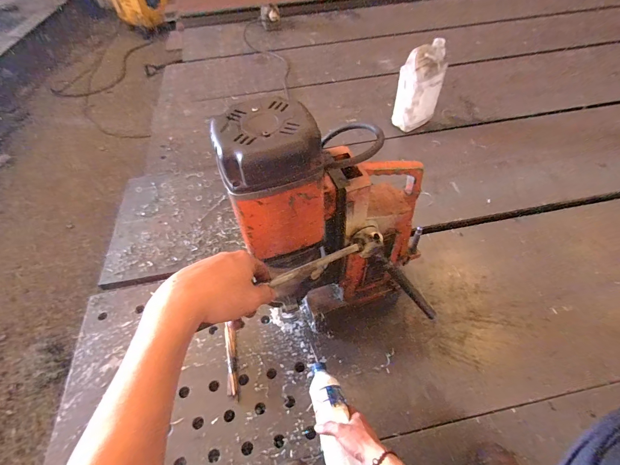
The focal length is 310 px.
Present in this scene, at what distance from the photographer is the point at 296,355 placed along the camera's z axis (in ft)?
2.530

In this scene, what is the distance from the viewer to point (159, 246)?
3.221 ft

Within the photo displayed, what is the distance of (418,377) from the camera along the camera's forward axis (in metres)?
0.729

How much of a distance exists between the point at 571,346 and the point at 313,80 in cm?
147.8

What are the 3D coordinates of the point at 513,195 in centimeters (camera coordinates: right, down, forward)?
(68.6, -12.6, 105.3)

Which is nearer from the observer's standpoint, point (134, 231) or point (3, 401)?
point (134, 231)

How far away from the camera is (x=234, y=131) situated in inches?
15.52

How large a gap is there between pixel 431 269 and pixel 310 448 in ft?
1.786

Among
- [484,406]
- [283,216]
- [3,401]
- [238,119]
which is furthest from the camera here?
[3,401]

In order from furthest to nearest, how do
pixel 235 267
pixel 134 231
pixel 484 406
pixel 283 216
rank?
pixel 134 231
pixel 484 406
pixel 283 216
pixel 235 267

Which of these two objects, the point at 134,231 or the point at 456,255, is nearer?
the point at 456,255

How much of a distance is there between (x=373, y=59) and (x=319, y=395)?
1.729 m

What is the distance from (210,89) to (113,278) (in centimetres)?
104.1

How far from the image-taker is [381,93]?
4.585ft

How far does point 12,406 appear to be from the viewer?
53.06 inches

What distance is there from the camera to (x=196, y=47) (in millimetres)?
1778

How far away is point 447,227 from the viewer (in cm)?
97.5

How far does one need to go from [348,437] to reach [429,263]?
0.531 meters

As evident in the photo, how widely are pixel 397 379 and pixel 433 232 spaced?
458 millimetres

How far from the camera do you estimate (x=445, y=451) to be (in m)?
0.627

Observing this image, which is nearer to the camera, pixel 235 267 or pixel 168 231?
pixel 235 267

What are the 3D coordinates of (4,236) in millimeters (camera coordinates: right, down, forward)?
(-1872, 27, 1909)

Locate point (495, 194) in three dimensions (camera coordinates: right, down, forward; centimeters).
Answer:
(62.4, -12.7, 104.9)
